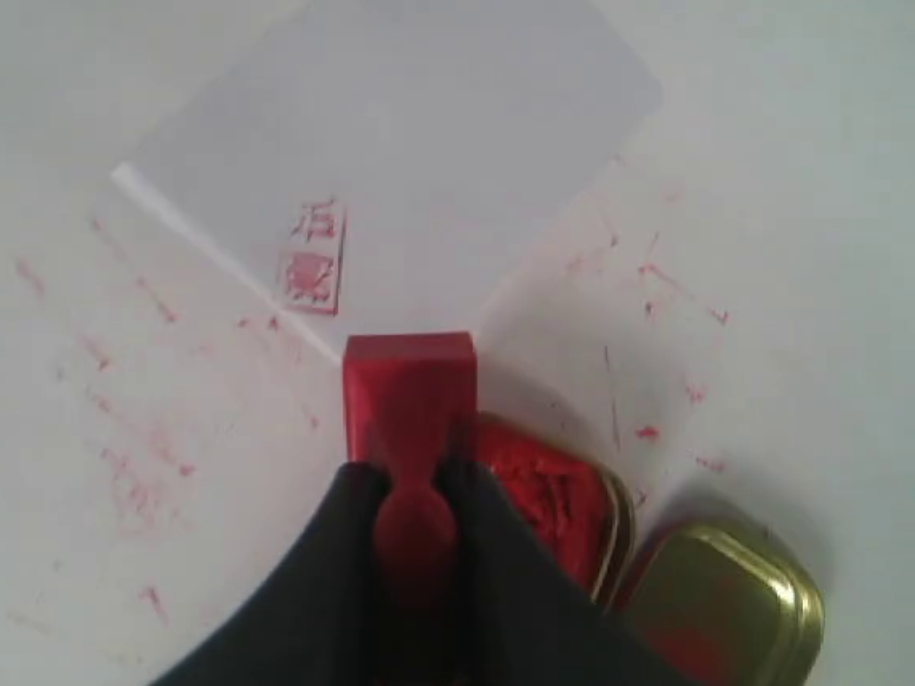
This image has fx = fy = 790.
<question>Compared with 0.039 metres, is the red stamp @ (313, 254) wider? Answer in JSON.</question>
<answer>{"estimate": false}</answer>
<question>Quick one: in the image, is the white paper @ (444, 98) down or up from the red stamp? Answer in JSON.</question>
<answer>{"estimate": "up"}</answer>
